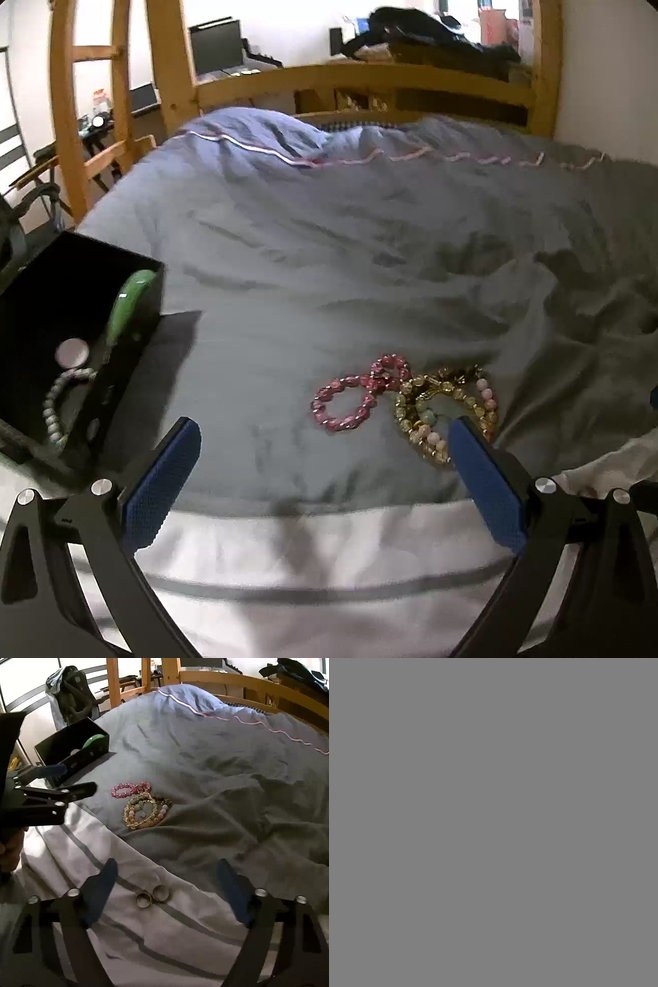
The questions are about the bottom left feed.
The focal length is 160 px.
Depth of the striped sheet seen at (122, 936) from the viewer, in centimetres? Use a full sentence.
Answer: The distance between the lens and the striped sheet seen at (122, 936) is 13.8 cm.
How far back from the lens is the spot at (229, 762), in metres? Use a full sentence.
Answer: The estimated depth of the spot at (229, 762) from the camera is 0.267 m.
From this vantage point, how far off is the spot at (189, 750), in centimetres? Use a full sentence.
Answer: Along the camera's viewing axis, the spot at (189, 750) is 30.9 cm out.
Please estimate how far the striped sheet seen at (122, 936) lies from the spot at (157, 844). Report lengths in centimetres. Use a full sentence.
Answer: Between the striped sheet seen at (122, 936) and the spot at (157, 844), the distance is 12.5 cm.
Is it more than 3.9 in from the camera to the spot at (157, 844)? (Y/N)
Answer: Y.
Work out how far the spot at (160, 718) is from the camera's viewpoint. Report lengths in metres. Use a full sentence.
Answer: Looking through the camera, the spot at (160, 718) is about 0.394 m away.
